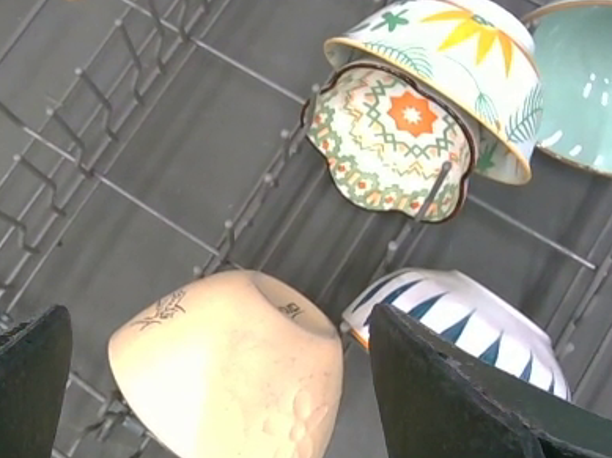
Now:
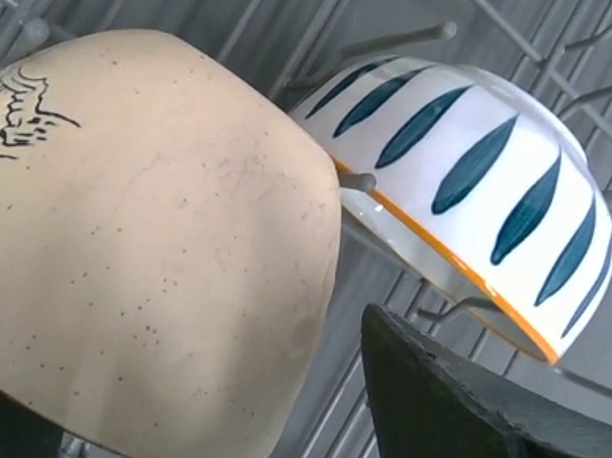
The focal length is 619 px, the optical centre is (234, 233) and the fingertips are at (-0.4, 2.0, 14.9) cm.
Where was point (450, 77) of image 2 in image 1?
[433, 288]
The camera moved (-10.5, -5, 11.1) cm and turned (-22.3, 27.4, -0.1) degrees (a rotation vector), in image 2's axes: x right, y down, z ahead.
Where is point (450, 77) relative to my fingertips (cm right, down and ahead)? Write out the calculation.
In image 1: (433, 288)
Lens distortion: small
Without the rotation = (433, 288) rotated by (22.3, -27.4, 0.1) degrees = (128, 39)
Parallax in x = 128 - 450 = -322 px
Pixels from centre = 128 - 234 = -106 px
Depth = (focal length * move right - pixels from centre * move ahead) / parallax = (619 * (-10.5) - (-106) * 11.1) / (-322) = (-6499.5 - (-1176.6)) / (-322) = -5322.9 / (-322) = 16.5 cm
Right of the camera = (x - centre x) * depth / focal length = (450 - 234) * 16.5 / 619 = 5.8 cm
Down from the camera = (y - centre y) * depth / focal length = (77 - 233) * 16.5 / 619 = -4.2 cm
Offset = (right, down, depth) - fingertips = (5.8, -4.2, 16.5) - (-0.4, 2.0, 14.9) = (6.2, -6.2, 1.6) cm
Is that point where the fingertips would close? no
